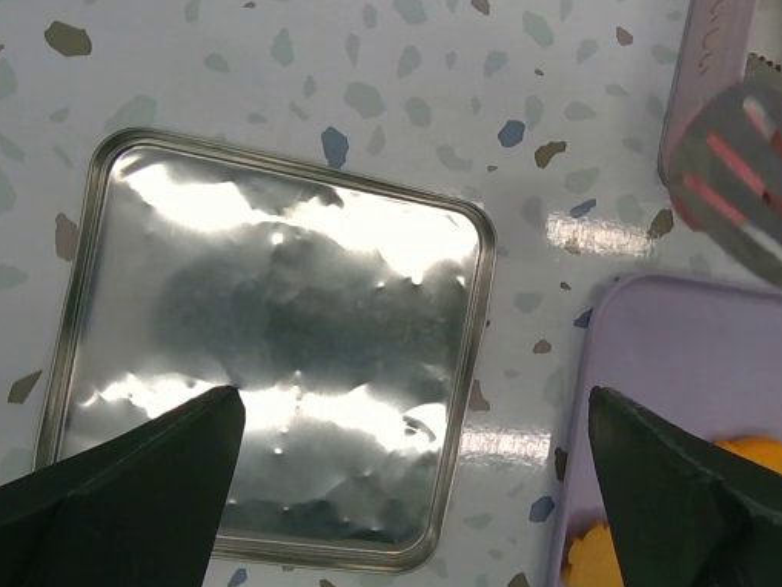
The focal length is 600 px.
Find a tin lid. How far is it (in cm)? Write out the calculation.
Location: (275, 340)
Endpoints: (62, 318), (466, 398)
Span in the image = sqrt((466 - 62)^2 + (398 - 318)^2) = 412 px
True span: about 19.0 cm
Depth = focal length * true span / span in the image = 600 * 19.0 / 412 = 27.7 cm
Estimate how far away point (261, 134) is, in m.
0.28
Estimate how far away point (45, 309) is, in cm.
26.3
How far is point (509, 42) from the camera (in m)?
0.30
